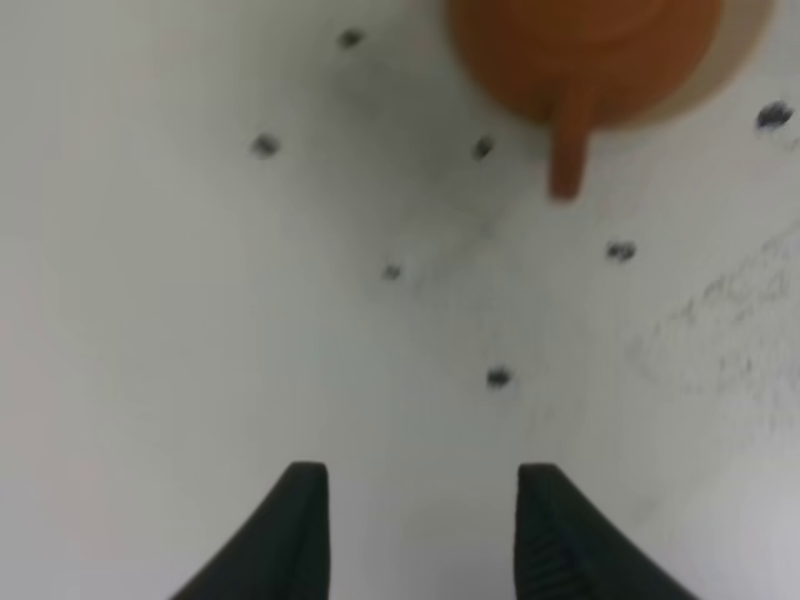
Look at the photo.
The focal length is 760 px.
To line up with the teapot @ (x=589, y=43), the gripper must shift right.
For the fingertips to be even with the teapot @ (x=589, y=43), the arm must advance 186mm.
